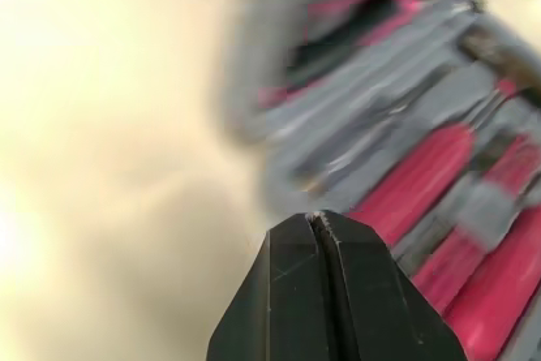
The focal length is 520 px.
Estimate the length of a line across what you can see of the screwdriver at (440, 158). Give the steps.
True span ≈ 2.1 cm
Edge pixels: (423, 141), (458, 175)
Apparent span = √((458 − 423)² + (175 − 141)²) = 49 px
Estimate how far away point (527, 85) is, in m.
0.270
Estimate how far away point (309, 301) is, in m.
0.066
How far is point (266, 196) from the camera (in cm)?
18.7
